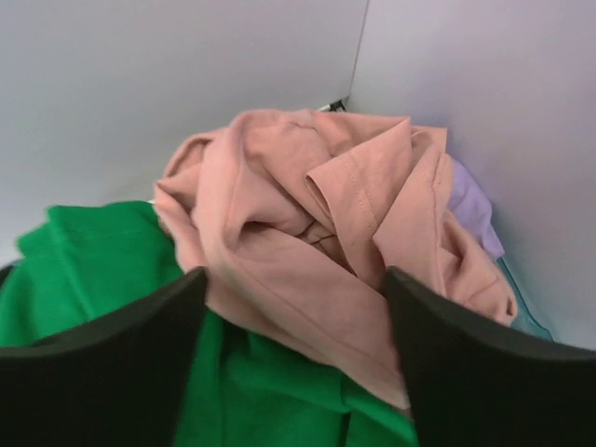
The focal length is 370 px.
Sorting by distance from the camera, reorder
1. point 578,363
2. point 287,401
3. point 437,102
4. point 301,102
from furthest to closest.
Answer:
point 301,102, point 437,102, point 287,401, point 578,363

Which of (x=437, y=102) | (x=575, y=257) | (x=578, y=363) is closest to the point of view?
(x=578, y=363)

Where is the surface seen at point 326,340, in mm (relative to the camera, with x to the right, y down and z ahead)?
(11, 46, 149)

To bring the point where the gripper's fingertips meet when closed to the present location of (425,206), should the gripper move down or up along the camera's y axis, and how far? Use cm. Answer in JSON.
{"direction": "up", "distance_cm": 2.9}

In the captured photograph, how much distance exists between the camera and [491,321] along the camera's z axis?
0.294 ft

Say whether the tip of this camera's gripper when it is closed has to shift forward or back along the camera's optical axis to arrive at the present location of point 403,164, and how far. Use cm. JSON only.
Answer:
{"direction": "forward", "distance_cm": 4.5}

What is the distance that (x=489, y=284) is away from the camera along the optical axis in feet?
0.609

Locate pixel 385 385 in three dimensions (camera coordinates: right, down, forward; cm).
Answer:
(3.6, 6.6, 15.3)

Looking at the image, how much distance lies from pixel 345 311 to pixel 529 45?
0.139 meters

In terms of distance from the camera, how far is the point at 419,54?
0.227 metres

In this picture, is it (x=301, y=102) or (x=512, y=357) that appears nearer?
(x=512, y=357)

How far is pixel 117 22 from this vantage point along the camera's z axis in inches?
6.90

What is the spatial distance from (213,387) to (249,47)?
198 millimetres

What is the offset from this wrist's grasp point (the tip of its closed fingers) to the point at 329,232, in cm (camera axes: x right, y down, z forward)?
(1.7, -1.7, 3.9)

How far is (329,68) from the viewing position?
0.967 feet

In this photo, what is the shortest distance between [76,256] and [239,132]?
0.330 ft

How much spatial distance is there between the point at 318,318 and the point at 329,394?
3.8 cm

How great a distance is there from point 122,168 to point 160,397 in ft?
0.747

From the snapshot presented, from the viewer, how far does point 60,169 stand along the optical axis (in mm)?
250

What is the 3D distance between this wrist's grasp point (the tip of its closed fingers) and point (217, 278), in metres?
0.032

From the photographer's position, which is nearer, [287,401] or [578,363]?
[578,363]

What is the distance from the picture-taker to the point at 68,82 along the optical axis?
19.2cm

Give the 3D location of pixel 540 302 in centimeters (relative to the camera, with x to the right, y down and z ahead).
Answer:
(15.1, 4.6, 22.5)

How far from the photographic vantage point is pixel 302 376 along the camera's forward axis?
161 millimetres

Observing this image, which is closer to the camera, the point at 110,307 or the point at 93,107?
the point at 110,307

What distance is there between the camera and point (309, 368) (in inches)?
6.46

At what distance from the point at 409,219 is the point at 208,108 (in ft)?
0.571
